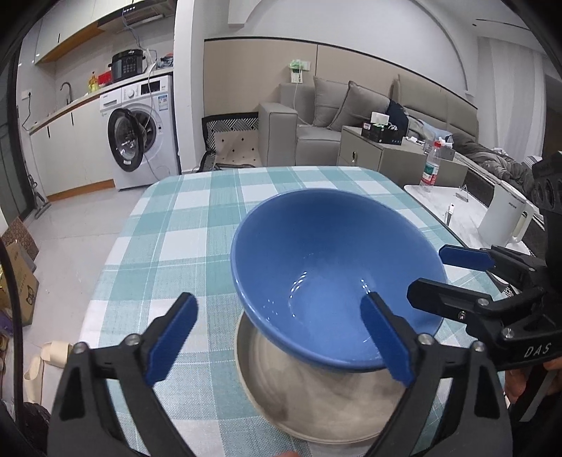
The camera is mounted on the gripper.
depth difference (pixel x=448, y=158 farther than pixel x=126, y=348) (millimetres): 788
farther item, pixel x=337, y=254 vs pixel x=252, y=152: pixel x=252, y=152
direct distance pixel x=252, y=152–pixel x=371, y=399 (millimetres): 2133
